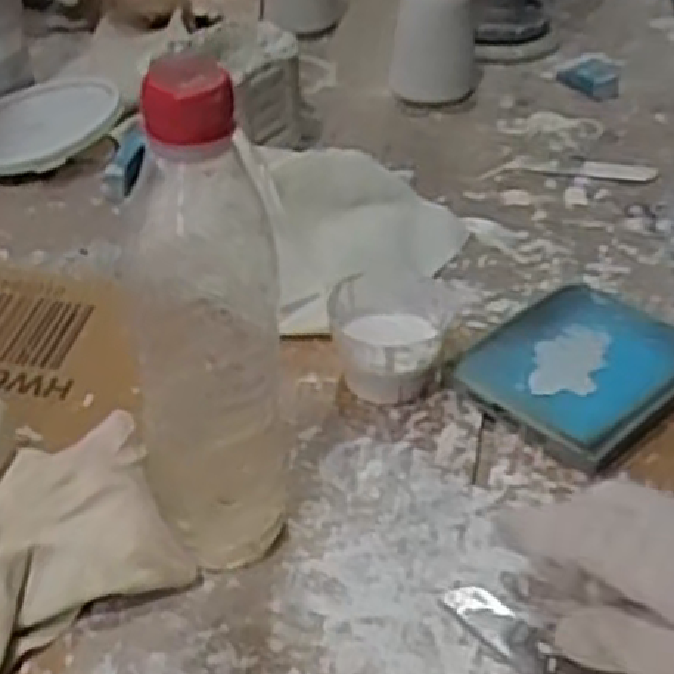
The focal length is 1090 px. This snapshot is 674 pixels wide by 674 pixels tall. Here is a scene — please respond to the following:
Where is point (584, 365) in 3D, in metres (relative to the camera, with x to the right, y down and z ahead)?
(0.129, 0.015, 0.573)

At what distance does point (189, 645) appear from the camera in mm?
453

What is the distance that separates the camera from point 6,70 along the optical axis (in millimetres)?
832

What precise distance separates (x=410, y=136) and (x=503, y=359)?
0.290 meters

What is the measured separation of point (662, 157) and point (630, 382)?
0.975 ft

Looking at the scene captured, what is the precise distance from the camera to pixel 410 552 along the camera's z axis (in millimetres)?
492

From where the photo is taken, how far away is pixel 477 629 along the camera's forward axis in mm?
460

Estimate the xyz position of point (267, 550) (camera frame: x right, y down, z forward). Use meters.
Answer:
(-0.031, 0.096, 0.491)

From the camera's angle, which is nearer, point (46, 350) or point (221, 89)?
point (221, 89)

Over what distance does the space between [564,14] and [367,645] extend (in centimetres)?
72.9

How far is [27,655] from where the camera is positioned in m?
0.444

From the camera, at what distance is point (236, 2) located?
99.4 cm

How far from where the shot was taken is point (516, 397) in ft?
1.821

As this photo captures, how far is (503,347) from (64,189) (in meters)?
0.337

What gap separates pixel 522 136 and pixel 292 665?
1.622 feet

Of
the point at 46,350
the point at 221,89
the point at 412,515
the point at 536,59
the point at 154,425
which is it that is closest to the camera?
the point at 221,89

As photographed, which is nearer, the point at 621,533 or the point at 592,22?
the point at 621,533

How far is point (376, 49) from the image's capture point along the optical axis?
3.194ft

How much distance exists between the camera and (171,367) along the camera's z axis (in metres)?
0.443

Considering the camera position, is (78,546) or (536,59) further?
(536,59)

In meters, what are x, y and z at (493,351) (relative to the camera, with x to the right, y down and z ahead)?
(0.082, 0.008, 0.574)

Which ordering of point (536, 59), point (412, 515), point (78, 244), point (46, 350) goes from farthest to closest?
point (536, 59) → point (78, 244) → point (46, 350) → point (412, 515)

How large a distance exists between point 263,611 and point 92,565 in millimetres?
75
